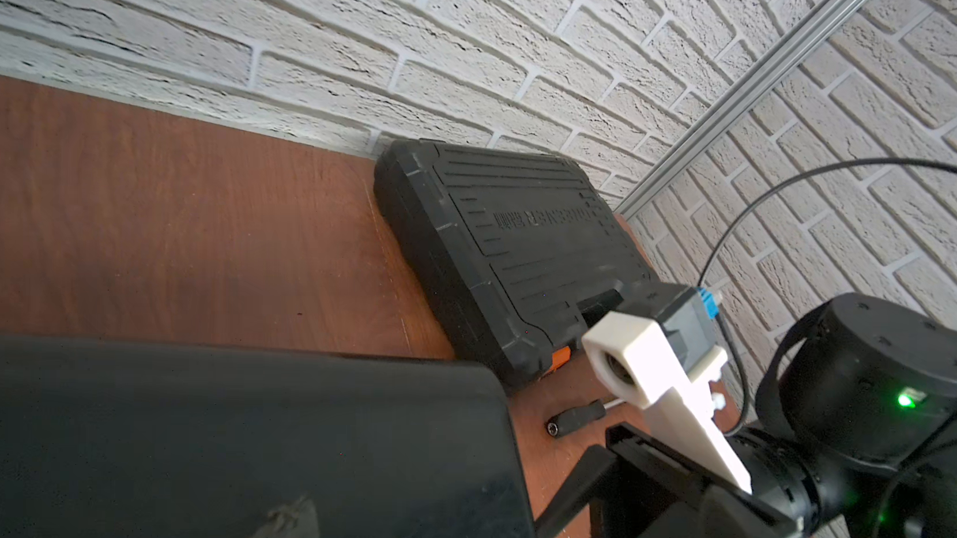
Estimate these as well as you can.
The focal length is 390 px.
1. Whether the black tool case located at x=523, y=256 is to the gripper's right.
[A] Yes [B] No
[A] Yes
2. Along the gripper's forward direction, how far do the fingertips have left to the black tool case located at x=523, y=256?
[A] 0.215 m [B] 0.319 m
[B] 0.319 m
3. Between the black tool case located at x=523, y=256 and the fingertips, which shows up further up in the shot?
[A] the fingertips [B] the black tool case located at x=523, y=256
[B] the black tool case located at x=523, y=256
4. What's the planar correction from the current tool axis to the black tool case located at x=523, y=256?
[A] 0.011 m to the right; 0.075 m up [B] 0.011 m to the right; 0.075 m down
[B] 0.011 m to the right; 0.075 m down
